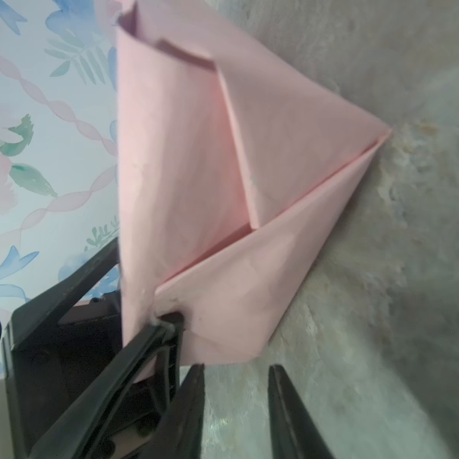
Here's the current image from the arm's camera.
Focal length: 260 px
Across and up/down, how far is the paper located at [246, 151] from where the TCP is pointing?
Move 0.004m right and 0.075m up.
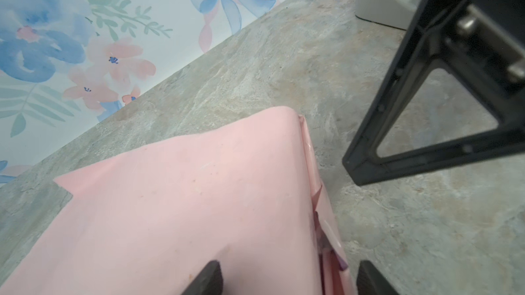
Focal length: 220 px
Across and up/down, how far is the creased pale pink paper located at [222, 194] from where the TCP is pointing?
Move 0.037m left and 0.009m up.
